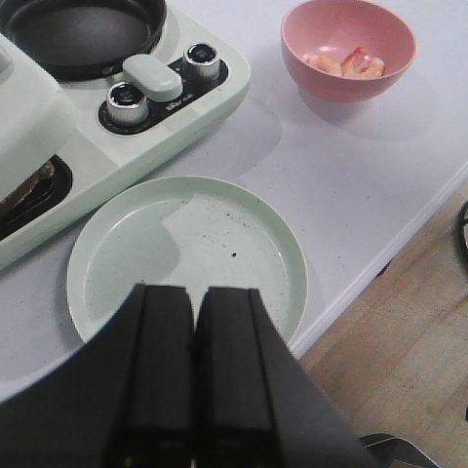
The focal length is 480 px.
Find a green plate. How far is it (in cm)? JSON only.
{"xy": [193, 233], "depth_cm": 40.5}
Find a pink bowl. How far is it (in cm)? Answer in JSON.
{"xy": [328, 28], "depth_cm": 53.0}
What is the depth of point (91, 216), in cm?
40.7
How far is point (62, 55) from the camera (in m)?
0.452
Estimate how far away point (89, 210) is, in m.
0.383
